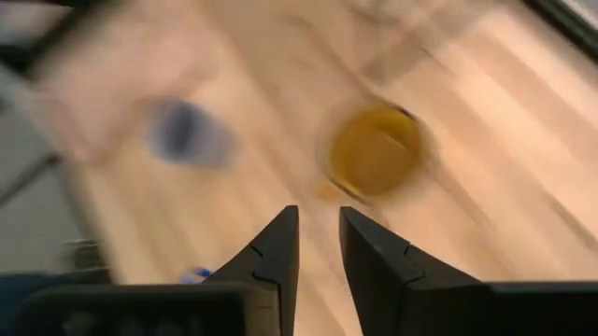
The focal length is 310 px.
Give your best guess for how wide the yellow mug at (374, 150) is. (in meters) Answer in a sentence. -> The yellow mug at (374, 150) is approximately 0.135 m in width.
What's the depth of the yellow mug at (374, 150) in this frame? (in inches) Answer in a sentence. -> The yellow mug at (374, 150) lies at roughly 16.5 in from the camera.
